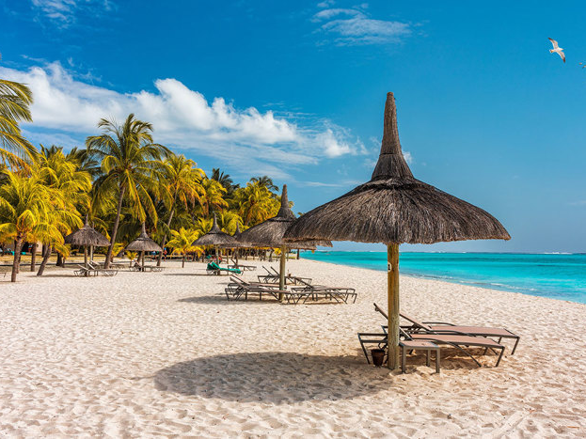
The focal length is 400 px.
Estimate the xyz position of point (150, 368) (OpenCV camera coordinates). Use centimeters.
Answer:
(-177, 184, 497)

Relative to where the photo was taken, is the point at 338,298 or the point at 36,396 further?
the point at 338,298

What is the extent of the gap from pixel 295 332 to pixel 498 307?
659cm

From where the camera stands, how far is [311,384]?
445 cm

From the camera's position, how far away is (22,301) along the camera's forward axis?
34.0 feet

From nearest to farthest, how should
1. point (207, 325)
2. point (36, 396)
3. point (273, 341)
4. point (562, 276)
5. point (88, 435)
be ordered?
1. point (88, 435)
2. point (36, 396)
3. point (273, 341)
4. point (207, 325)
5. point (562, 276)

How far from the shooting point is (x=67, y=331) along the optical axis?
6.96 metres

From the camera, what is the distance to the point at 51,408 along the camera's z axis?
368 centimetres

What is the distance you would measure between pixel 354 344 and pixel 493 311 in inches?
219

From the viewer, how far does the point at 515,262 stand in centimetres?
7514

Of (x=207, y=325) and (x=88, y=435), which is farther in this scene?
(x=207, y=325)

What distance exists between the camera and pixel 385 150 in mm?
5171

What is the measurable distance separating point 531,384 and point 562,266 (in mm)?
66380

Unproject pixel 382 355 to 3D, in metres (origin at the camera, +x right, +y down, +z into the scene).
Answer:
(1.11, 1.70, 5.03)

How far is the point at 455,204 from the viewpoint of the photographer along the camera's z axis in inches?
185

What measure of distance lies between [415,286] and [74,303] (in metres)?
12.6

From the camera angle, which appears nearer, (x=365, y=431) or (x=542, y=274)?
(x=365, y=431)

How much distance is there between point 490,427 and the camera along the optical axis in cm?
341

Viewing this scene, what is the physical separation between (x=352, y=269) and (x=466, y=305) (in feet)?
67.6

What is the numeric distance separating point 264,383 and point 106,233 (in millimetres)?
30172

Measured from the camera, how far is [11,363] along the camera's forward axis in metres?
5.06

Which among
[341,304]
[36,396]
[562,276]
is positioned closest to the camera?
[36,396]

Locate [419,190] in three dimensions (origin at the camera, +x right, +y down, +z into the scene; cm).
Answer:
(151, -35, 481)
